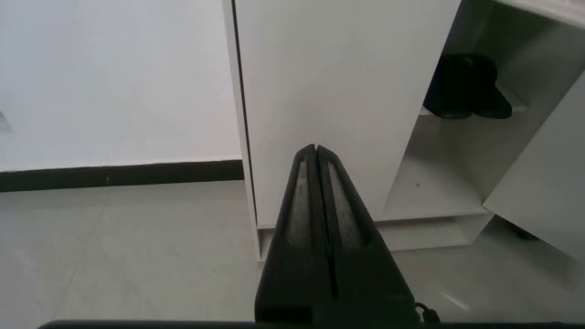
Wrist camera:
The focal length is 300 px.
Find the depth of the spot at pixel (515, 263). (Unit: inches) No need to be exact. Somewhere near 30 in.
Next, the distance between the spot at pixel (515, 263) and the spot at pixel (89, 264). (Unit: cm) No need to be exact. Around 107 cm, point to point.
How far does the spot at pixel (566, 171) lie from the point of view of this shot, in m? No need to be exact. 0.53 m.
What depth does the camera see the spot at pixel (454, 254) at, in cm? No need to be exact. I'd estimate 78 cm.
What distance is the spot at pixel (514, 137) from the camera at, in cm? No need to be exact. Approximately 60 cm.
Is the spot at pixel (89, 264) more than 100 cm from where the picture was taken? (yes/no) No.
